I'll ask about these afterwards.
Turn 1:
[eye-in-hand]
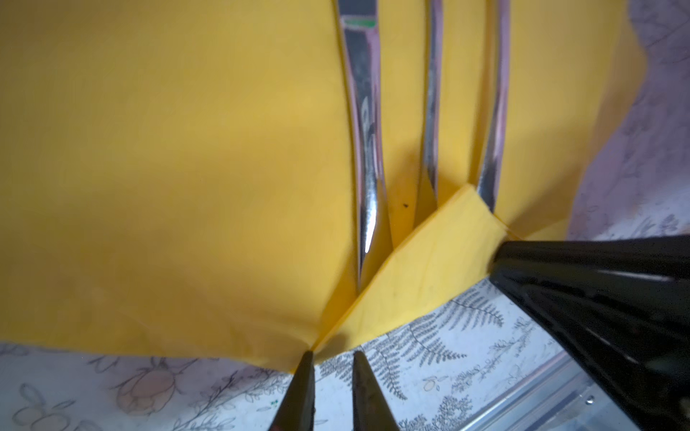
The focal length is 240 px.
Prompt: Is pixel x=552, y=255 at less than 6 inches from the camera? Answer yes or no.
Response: yes

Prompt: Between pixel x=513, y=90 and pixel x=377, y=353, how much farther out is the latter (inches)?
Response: about 1 inch

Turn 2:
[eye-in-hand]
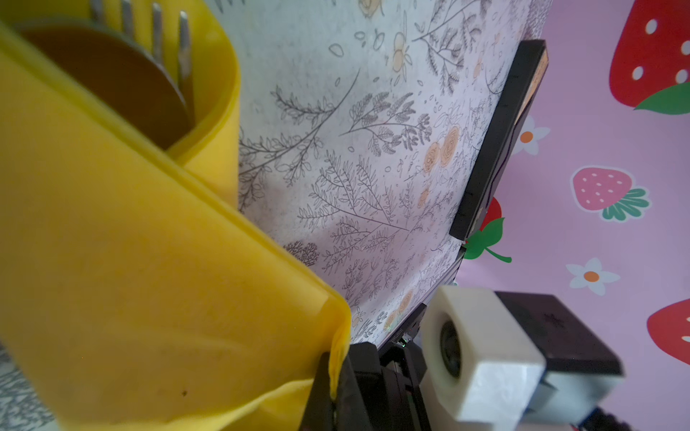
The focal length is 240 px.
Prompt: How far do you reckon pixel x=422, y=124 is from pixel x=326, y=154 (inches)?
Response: about 4 inches

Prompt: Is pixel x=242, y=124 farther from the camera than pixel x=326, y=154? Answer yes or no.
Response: no

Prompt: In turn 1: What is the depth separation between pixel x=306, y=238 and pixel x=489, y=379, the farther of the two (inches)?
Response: about 3 inches

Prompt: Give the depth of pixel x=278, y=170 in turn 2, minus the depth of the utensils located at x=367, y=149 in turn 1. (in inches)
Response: 1 inch

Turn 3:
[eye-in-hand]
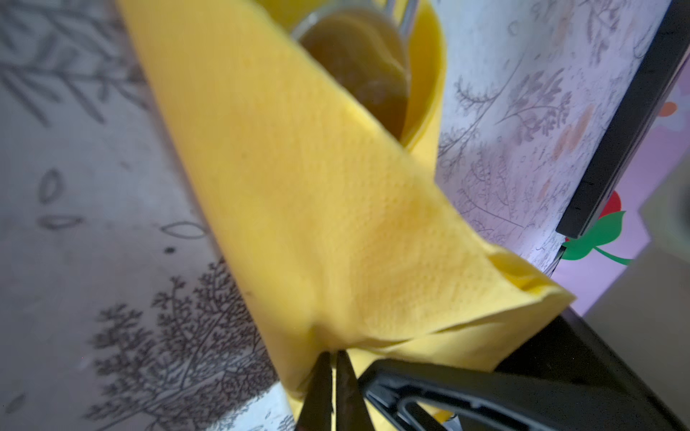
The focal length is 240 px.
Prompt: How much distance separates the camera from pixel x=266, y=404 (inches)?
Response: about 4 inches

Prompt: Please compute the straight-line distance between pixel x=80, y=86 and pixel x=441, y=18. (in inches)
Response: about 3 inches

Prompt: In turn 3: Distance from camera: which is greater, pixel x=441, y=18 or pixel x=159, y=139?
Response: pixel x=441, y=18

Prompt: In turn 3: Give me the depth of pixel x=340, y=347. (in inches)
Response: about 3 inches

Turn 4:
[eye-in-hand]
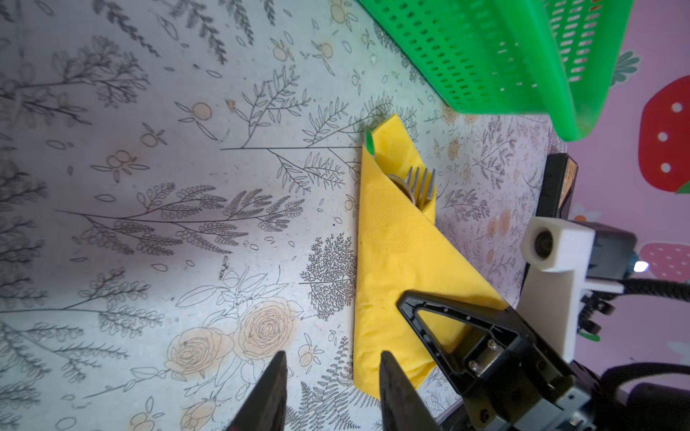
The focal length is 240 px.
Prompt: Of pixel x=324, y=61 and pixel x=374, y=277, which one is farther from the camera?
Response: pixel x=374, y=277

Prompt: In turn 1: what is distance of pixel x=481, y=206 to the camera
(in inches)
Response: about 4 inches

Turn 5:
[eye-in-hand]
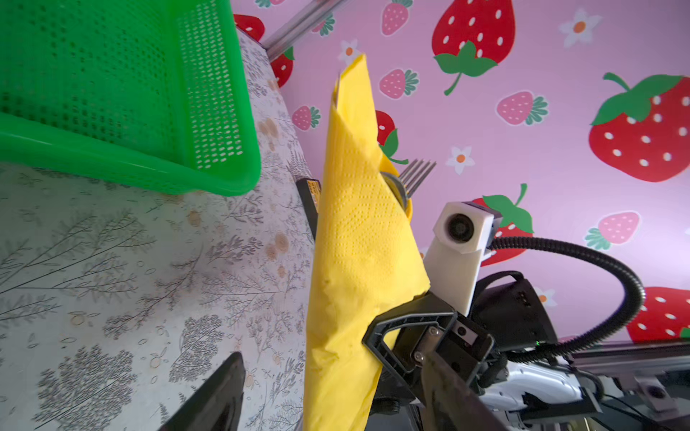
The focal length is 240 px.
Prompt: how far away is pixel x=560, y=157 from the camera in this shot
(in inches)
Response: about 21 inches

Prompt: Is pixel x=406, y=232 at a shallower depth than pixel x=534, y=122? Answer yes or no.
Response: yes

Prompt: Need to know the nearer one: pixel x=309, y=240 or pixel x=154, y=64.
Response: pixel x=154, y=64

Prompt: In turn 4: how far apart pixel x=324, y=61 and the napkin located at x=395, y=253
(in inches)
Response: about 5 inches

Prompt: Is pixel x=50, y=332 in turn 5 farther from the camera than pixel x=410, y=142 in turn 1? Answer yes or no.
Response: yes

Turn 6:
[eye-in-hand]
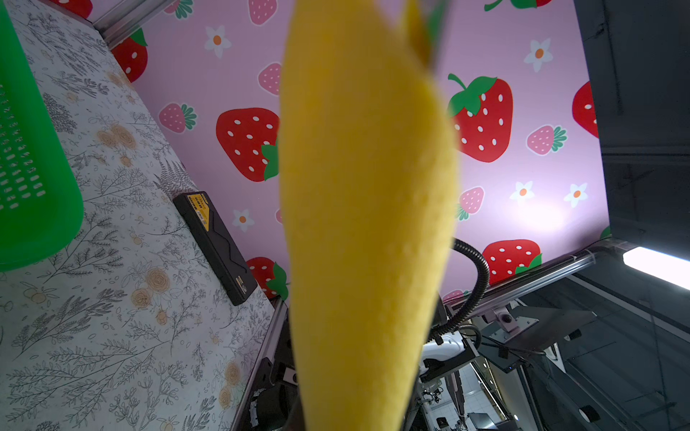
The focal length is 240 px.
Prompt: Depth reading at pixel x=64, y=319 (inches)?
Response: about 10 inches

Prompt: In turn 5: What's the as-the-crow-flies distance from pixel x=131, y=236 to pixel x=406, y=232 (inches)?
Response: about 11 inches

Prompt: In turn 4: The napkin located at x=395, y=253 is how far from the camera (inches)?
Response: about 7 inches

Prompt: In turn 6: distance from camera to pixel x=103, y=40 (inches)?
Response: about 21 inches

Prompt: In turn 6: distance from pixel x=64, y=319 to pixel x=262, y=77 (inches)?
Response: about 21 inches

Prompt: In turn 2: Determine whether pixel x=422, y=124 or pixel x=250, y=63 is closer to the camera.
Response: pixel x=250, y=63

